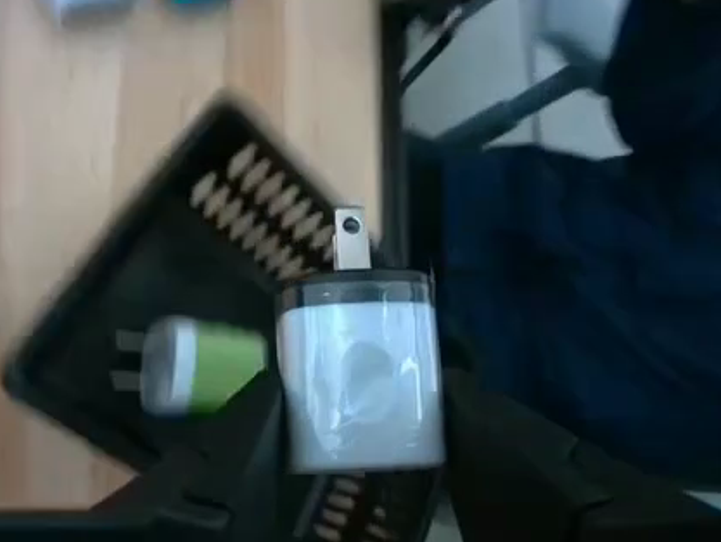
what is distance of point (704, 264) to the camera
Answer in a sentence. Point (704, 264) has a depth from the camera of 54.4 cm.
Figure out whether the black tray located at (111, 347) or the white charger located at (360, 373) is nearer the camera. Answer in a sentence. Out of the white charger located at (360, 373) and the black tray located at (111, 347), closest to the camera is the white charger.
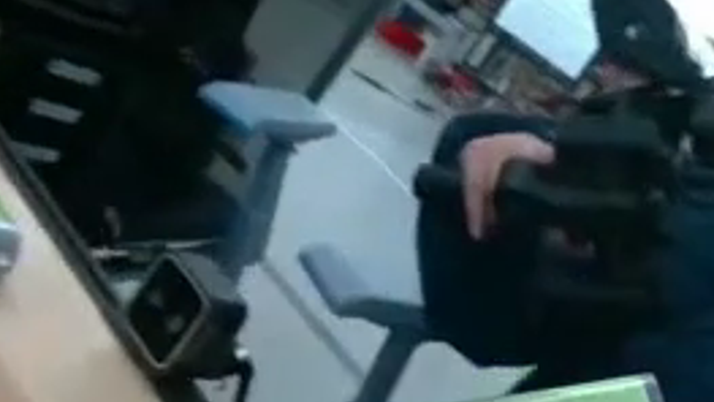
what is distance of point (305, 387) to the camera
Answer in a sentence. Point (305, 387) has a depth from the camera of 224.8 cm.
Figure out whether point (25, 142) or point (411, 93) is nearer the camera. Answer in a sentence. Out of point (411, 93) and point (25, 142), closest to the camera is point (25, 142).
